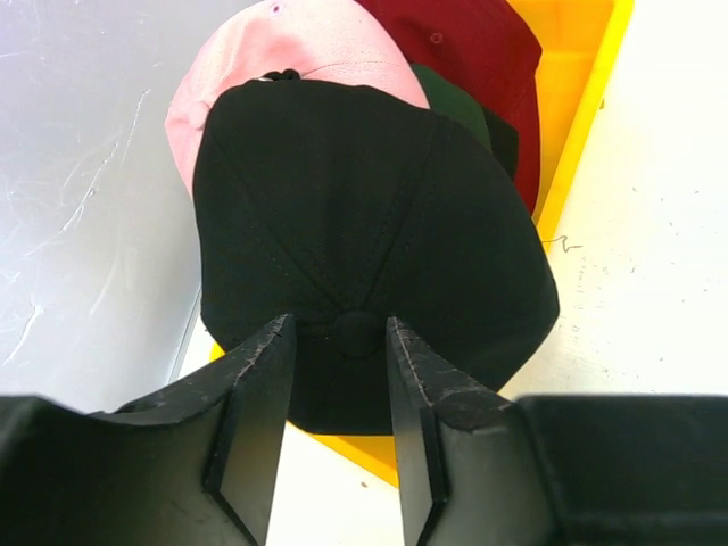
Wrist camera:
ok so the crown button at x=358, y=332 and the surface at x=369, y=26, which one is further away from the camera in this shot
The surface at x=369, y=26

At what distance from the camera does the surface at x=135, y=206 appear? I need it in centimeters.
46.8 centimeters

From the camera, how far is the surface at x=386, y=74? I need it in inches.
9.0 inches

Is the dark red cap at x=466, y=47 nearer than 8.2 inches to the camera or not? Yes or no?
No

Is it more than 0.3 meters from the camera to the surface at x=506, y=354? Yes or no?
No

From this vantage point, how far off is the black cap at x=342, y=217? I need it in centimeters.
15.9 centimeters

